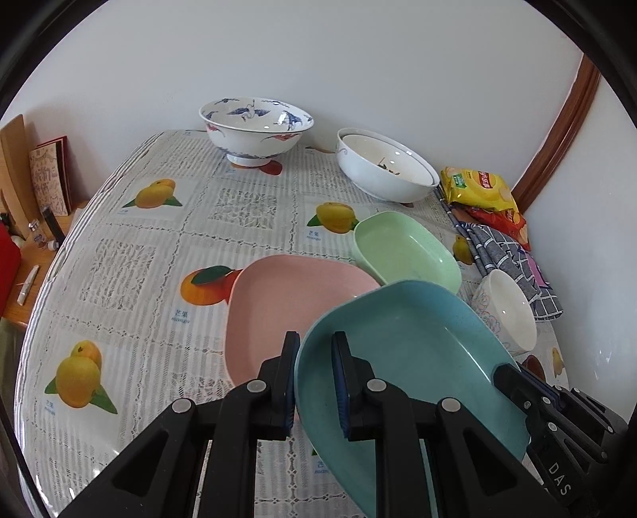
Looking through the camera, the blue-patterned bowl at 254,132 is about 26 cm away.
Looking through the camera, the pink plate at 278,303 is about 21 cm away.
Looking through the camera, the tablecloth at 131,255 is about 20 cm away.
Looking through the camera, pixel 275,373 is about 9 cm away.
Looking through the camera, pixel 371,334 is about 14 cm away.
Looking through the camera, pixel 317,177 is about 38 cm away.
